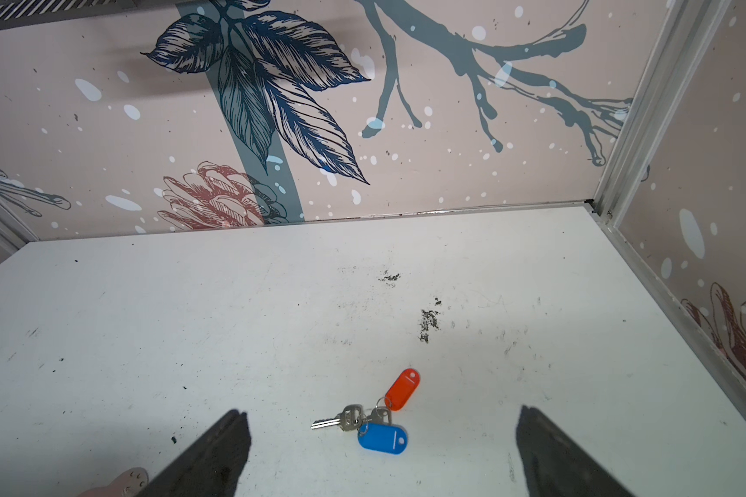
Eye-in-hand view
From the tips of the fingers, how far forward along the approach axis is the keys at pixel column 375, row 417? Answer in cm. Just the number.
13.9
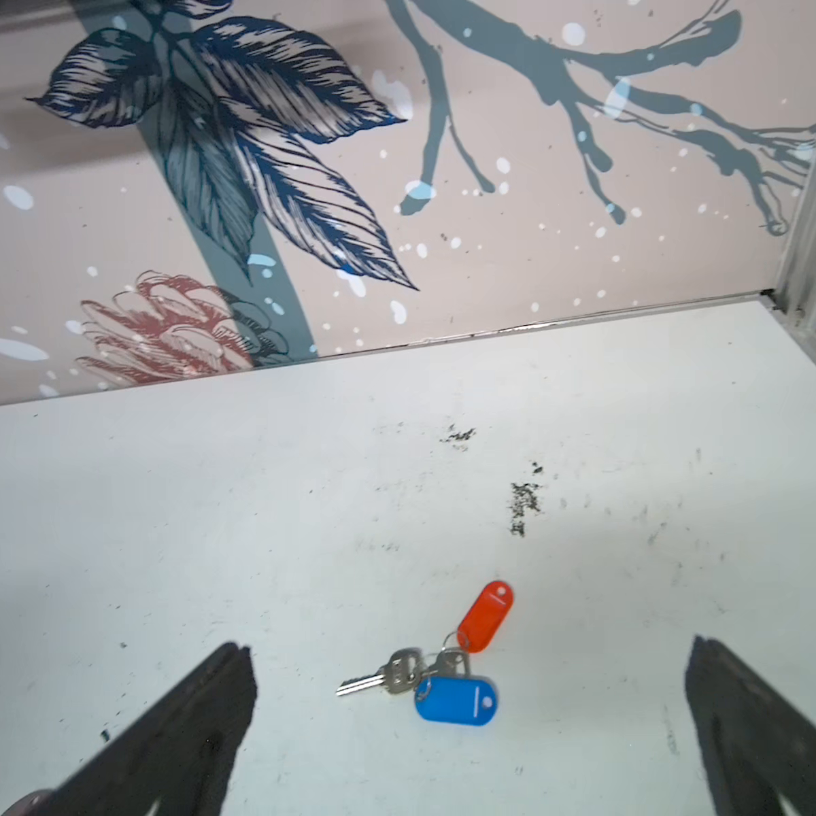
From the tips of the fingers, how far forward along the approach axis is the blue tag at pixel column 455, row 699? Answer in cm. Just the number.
10.5
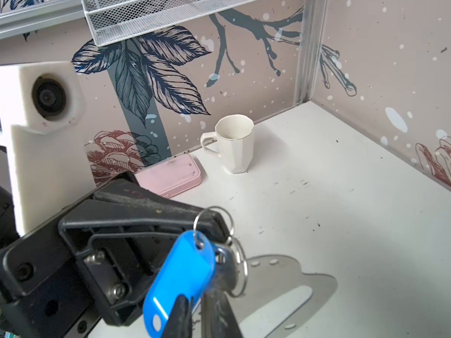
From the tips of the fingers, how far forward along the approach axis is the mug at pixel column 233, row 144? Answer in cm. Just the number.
42.3
